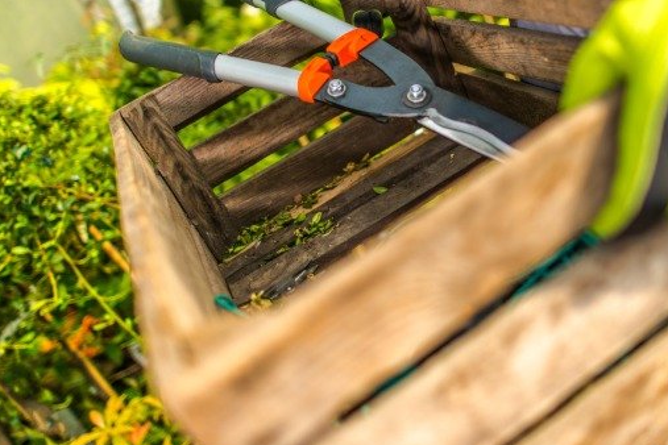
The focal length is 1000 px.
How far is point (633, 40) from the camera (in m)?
0.565
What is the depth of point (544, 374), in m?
0.603
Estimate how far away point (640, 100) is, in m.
0.555
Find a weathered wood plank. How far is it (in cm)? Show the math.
Position in the image: (399, 298)
Endpoints: (198, 436), (609, 140)
Span in the image = √((609 - 198)² + (436 - 140)²) = 506 px
True span ≈ 28.6 cm
Distance = focal length × true span / span in the image = 1000 × 28.6 / 506 = 56.5 cm
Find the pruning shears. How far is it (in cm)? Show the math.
Position in the image: (322, 74)
Endpoints: (124, 34), (527, 129)
Span in the image = √((527 - 124)² + (129 - 34)²) = 414 px
True span ≈ 39.8 cm
Distance = focal length × true span / span in the image = 1000 × 39.8 / 414 = 96.1 cm
